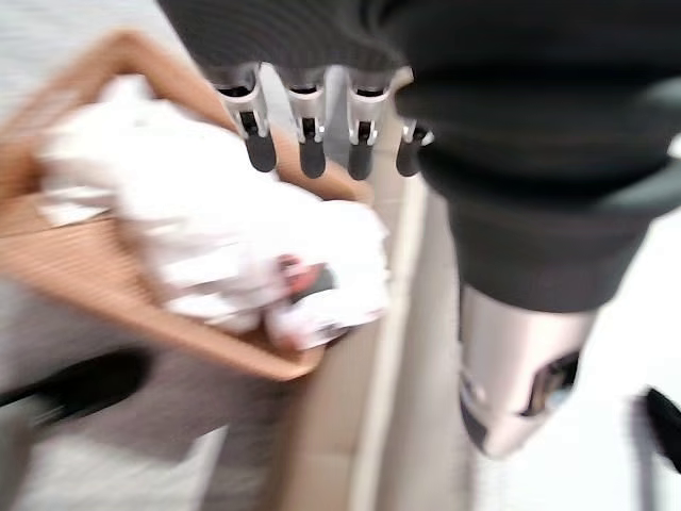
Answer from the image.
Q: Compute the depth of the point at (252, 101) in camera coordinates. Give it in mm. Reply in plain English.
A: 124mm, roughly.
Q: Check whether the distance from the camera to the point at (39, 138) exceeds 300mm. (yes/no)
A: Yes.
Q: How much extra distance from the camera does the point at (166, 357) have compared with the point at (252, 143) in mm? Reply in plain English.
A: Depth difference is 440mm.
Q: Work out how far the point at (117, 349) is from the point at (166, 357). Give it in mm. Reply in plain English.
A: Best guess: 74mm.
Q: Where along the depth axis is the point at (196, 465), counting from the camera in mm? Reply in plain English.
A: Around 570mm.
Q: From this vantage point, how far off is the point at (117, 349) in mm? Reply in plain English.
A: Estimated at 550mm.
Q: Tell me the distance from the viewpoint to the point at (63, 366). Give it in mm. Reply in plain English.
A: Approximately 506mm.
